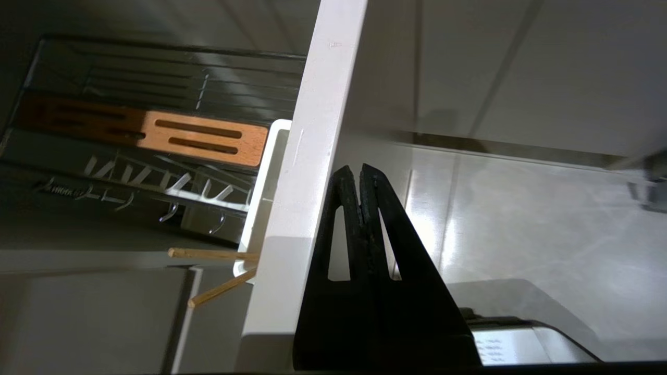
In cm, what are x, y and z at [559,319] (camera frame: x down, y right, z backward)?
(29.1, 52.8, -77.3)

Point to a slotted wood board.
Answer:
(203,137)

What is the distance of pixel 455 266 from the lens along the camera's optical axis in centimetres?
83.9

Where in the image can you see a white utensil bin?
(274, 161)

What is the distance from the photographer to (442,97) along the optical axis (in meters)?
0.61

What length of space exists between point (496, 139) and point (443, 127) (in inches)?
4.93

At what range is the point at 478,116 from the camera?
2.147ft

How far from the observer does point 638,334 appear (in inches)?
29.21

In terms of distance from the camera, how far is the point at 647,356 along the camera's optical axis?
29.02 inches

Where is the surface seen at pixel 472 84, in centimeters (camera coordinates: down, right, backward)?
(-17.8, 23.0, -54.7)

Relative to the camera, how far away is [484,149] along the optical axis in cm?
83.8

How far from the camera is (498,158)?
2.741ft

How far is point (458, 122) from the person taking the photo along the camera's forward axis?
0.70 m
